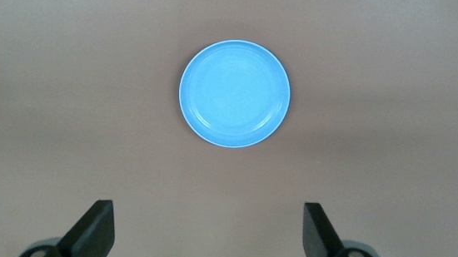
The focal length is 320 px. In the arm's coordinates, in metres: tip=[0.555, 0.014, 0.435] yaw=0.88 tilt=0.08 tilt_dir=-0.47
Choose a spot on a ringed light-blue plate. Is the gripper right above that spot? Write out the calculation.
Ringed light-blue plate: at (235, 85)
Where the gripper would land: (219, 77)
Offset right in the picture ≈ 0.027 m
Offset up in the picture ≈ -0.014 m
Picture right, in the arm's axes = (cos(yaw), sin(yaw)) = (cos(0.88), sin(0.88)) = (0.637, 0.771)
Picture up, in the arm's axes = (-sin(yaw), cos(yaw)) = (-0.771, 0.637)
Move = offset right * picture right + offset up * picture up = 0.027 * (0.637, 0.771) + (-0.014) * (-0.771, 0.637) = (0.028, 0.012) m
Target = tip + move = (0.555, 0.014) + (0.028, 0.012) = (0.583, 0.026) m
Distance to move = sqrt(0.028^2 + 0.012^2) = 0.030 m
Lined up (within 0.02 m)? 0.030 >= 0.02, so no
